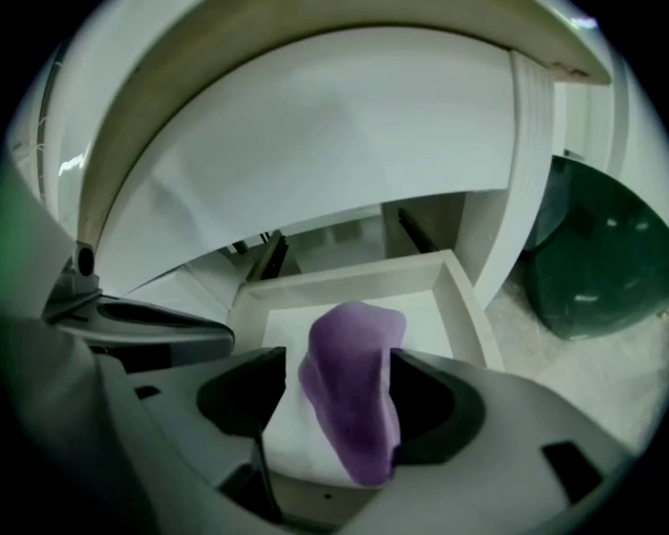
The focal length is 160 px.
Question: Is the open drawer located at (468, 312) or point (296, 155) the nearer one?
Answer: Point (296, 155)

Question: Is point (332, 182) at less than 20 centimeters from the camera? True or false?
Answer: True

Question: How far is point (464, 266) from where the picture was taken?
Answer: 14.0 centimeters

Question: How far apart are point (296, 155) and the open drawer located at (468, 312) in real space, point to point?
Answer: 15.8 centimeters

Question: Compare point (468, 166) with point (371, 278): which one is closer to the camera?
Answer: Point (468, 166)

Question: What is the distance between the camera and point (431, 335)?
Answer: 15.1 centimeters

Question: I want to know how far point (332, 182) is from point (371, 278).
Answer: 10.9 centimeters

